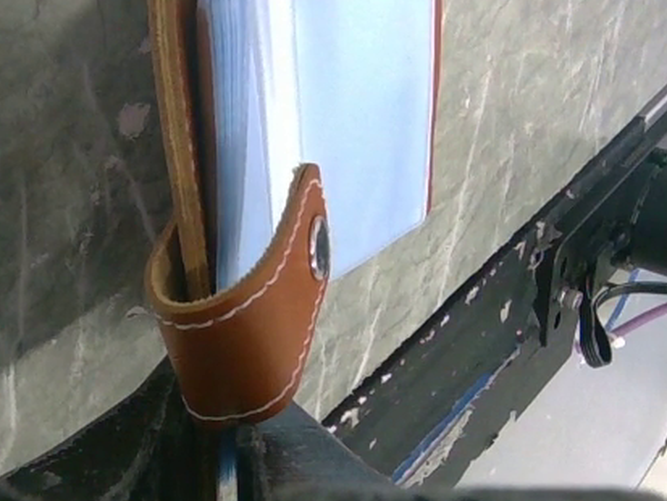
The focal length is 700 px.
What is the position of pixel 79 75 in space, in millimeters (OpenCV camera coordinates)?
(-50, -35, 133)

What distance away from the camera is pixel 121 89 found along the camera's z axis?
14.2cm

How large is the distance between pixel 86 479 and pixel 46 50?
8.7 cm

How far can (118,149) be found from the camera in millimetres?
146

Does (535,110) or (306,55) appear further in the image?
(535,110)

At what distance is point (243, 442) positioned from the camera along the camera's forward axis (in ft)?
0.29

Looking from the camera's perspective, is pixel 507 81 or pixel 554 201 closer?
pixel 507 81

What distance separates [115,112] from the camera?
0.14 meters

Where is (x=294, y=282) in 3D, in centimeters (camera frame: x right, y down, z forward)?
(-0.6, 0.5, 10.1)

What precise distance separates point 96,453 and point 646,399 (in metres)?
0.71

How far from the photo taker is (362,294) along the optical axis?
0.24 m

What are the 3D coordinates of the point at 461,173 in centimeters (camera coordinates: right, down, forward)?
(4.6, -2.8, 26.6)

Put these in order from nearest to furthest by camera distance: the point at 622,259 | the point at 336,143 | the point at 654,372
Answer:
the point at 336,143 < the point at 622,259 < the point at 654,372

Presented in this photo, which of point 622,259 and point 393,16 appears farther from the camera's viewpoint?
point 622,259

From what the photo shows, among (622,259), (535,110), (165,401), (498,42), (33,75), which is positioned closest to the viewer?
(165,401)

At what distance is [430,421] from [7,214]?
0.23 meters

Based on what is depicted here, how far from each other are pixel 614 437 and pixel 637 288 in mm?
266

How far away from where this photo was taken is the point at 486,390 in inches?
13.62

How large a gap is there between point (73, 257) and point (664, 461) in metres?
1.00

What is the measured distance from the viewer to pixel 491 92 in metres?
0.27

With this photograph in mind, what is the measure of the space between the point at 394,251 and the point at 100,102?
13.2cm

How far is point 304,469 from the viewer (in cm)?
8.0

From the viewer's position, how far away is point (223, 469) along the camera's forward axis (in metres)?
0.12
